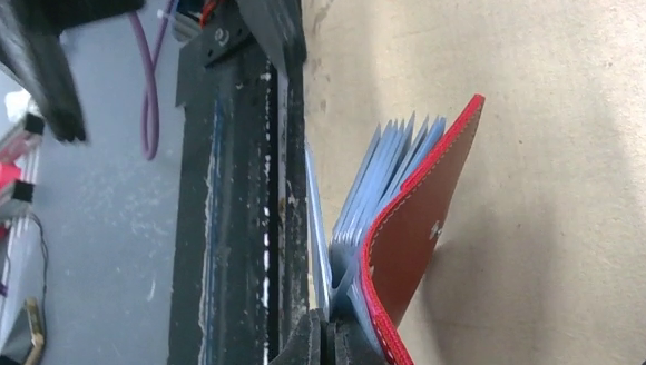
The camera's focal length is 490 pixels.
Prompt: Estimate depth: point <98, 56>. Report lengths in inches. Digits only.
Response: 26.1

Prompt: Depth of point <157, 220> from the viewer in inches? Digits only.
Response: 17.2

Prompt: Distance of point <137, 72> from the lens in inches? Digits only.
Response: 21.9

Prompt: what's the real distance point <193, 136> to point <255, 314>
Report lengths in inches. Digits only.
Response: 7.2

